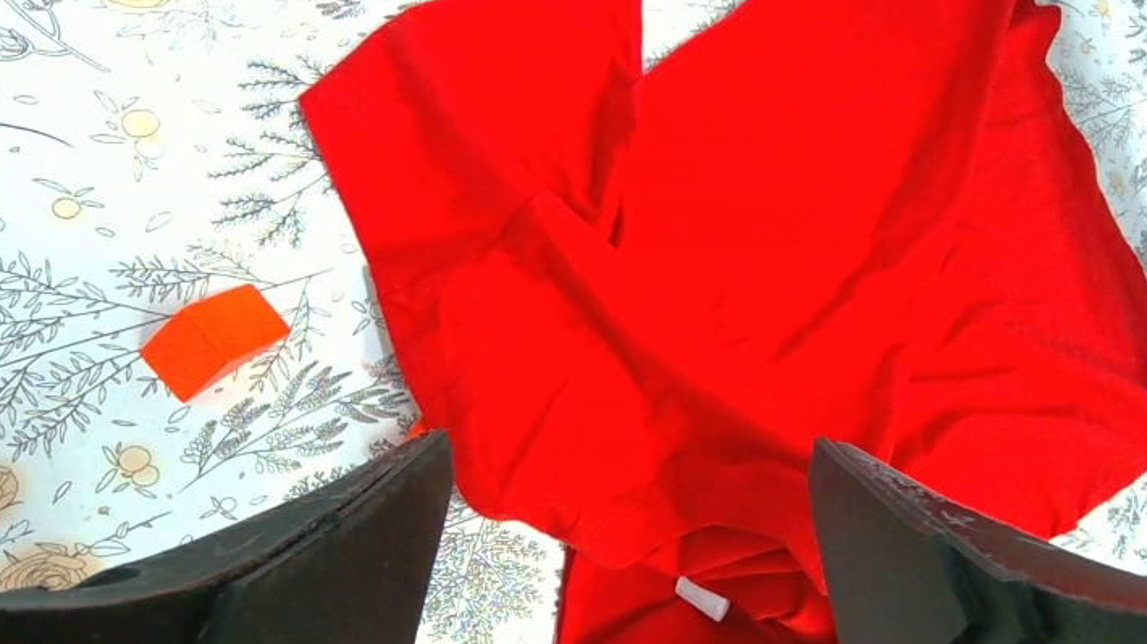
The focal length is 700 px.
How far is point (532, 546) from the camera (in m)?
0.316
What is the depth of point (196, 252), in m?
0.273
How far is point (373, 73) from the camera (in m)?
0.296
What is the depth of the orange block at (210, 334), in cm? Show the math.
True span ≈ 2.9 cm
Edges: (190, 303), (234, 370)
Apparent span = √((234 − 190)² + (370 − 303)²) = 80 px
Distance = focal length × true span / apparent span = 700 × 2.9 / 80 = 25.4 cm
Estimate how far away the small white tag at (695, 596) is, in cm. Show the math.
True span ≈ 2.6 cm
Edges: (676, 586), (726, 613)
Apparent span = √((726 − 676)² + (613 − 586)²) = 57 px
Distance = focal length × true span / apparent span = 700 × 2.6 / 57 = 31.9 cm
